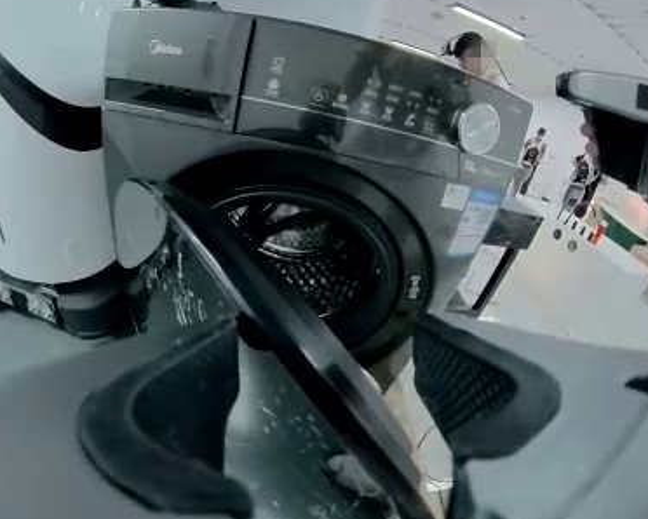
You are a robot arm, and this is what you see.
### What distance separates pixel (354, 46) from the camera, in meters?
0.222

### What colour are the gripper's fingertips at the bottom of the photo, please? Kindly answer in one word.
Black

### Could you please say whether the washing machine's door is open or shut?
The washing machine's door is open.

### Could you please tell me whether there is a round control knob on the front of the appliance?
Yes, there is a round control knob on the front of the appliance.

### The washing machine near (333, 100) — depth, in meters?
0.255

